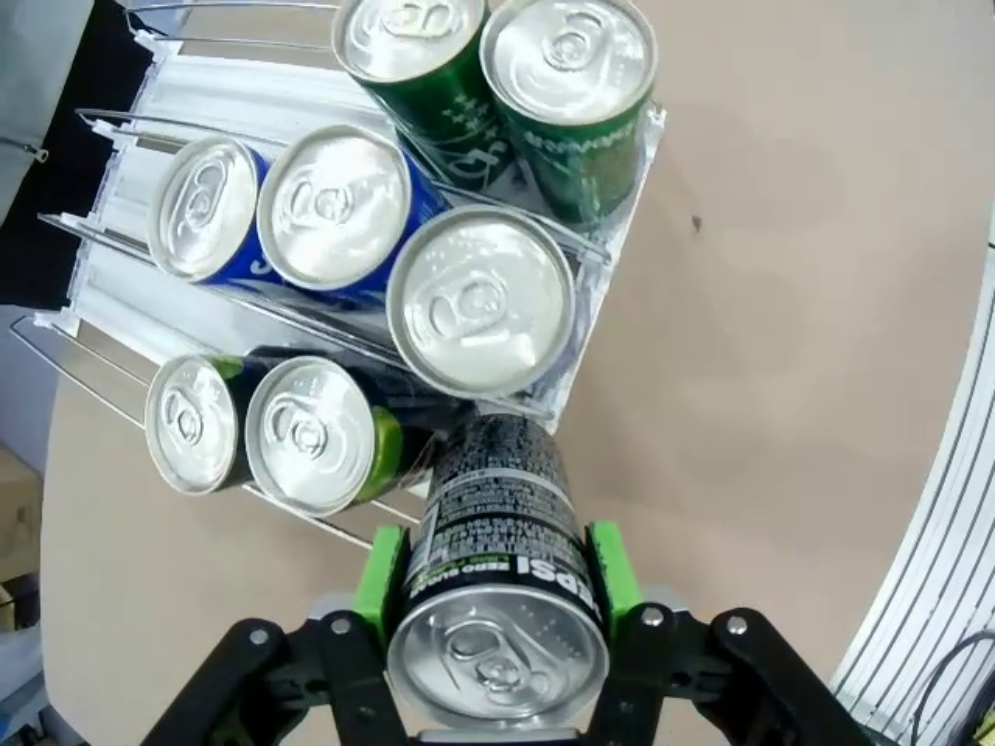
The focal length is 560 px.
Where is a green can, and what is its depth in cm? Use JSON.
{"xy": [568, 66], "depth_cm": 14.4}
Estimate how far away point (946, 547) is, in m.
0.365
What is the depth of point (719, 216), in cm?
27.3
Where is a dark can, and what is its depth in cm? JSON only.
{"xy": [499, 645], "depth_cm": 10.9}
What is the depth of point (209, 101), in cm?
31.8
